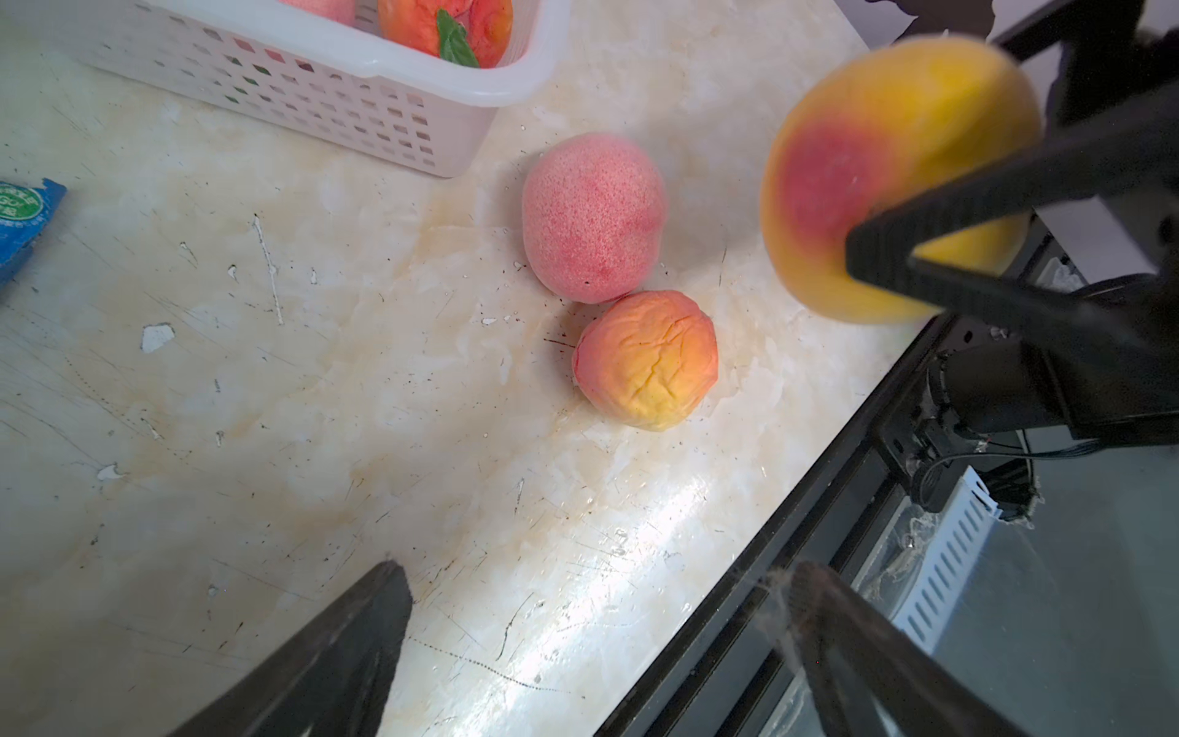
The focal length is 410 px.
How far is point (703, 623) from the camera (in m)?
0.231
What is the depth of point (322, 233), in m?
0.219
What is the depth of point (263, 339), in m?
0.197
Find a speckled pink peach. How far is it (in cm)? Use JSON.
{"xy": [595, 198], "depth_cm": 19.0}
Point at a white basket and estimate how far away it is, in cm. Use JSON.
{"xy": [194, 42], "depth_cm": 15.9}
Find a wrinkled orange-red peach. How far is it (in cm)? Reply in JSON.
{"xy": [645, 357], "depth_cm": 19.2}
